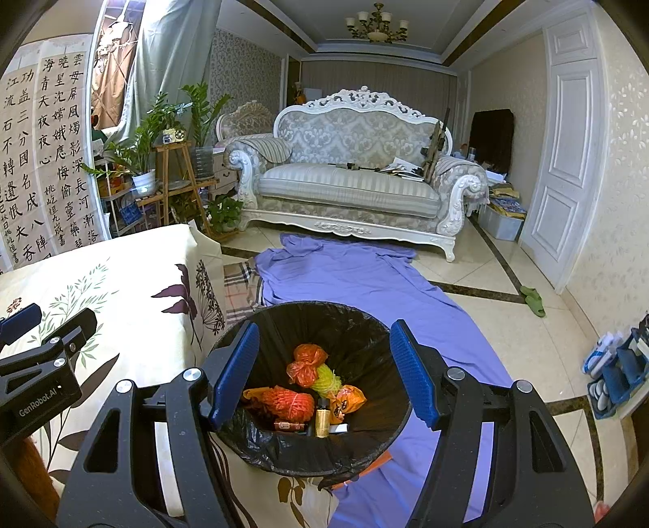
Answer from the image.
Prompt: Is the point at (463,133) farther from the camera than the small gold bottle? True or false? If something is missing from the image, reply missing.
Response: true

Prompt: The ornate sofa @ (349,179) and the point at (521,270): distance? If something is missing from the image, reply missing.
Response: A straight line from the ornate sofa @ (349,179) to the point at (521,270) would be 1.59m long.

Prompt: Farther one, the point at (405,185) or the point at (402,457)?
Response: Comparing how far the point at (405,185) and the point at (402,457) are from the camera, the farther is the point at (405,185).

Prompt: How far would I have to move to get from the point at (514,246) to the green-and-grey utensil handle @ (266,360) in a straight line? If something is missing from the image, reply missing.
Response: missing

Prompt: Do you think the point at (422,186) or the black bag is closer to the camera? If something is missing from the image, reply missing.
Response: Of the point at (422,186) and the black bag, the one in front from the camera's view is the black bag.

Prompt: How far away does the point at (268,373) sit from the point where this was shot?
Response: The distance from the camera to the point at (268,373) is 0.38m.

